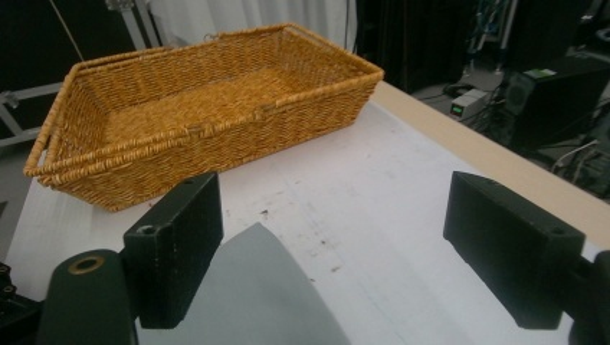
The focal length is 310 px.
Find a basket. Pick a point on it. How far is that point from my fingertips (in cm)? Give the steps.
Where the fingertips would meet: at (329, 190), depth ≈ 11.2 cm
Basket: at (166, 114), depth ≈ 53.0 cm
Forward = object depth - fingertip depth = 53.0 - 11.2 = 41.8 cm
Right of the fingertips ≈ -24.4 cm
Down from the fingertips ≈ -10.4 cm
Straight-line distance = √(forward² + right² + down²) = √(41.8² + (-24.4)² + (-10.4)²) = 49.5 cm
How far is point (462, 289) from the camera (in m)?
0.257
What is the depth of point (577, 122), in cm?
136.3
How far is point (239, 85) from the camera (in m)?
0.600
